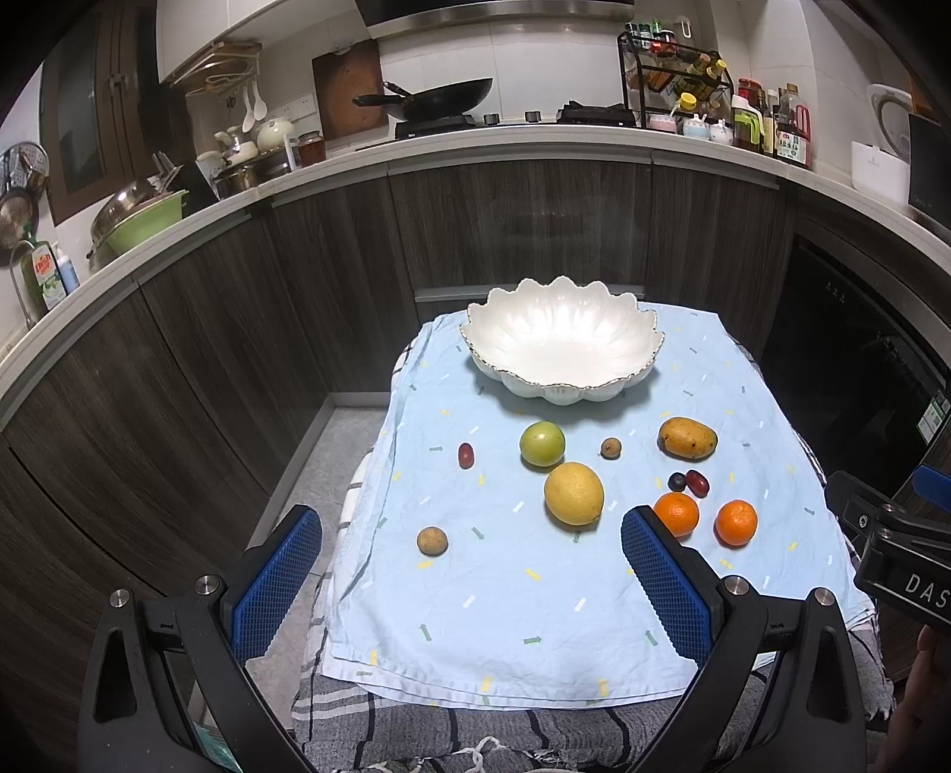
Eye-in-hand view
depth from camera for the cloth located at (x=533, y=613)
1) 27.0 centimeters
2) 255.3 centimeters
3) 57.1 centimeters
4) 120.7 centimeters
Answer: 1) 27.0 centimeters
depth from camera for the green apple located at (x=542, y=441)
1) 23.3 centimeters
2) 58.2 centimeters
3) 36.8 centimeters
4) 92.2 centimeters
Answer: 3) 36.8 centimeters
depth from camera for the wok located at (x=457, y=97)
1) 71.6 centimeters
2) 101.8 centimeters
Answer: 1) 71.6 centimeters
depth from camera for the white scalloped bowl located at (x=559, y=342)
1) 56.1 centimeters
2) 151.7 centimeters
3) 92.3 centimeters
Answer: 1) 56.1 centimeters
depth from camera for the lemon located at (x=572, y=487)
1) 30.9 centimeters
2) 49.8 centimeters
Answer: 1) 30.9 centimeters
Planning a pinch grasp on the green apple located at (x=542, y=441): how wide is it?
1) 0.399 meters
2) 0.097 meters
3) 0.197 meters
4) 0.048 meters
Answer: 4) 0.048 meters
